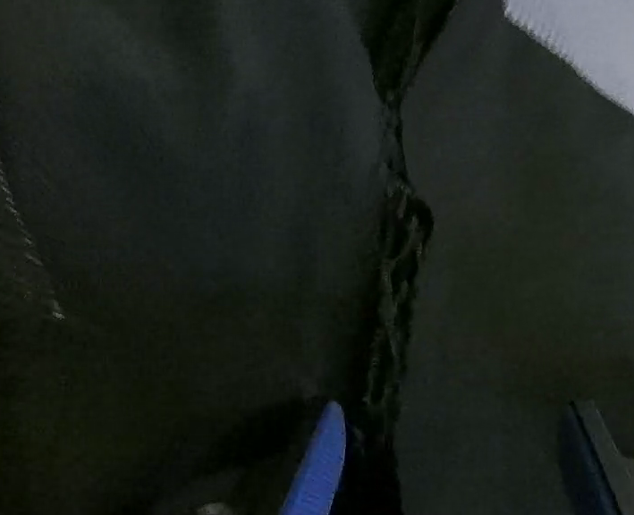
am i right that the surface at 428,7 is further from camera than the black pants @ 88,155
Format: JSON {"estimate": true}
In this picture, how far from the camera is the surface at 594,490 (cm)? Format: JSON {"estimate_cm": 8.4}
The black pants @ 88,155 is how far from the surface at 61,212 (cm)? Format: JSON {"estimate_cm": 1.3}
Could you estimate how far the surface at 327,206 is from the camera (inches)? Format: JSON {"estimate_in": 5.7}
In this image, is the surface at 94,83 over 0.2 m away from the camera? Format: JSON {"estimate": false}
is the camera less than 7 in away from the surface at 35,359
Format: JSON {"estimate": true}
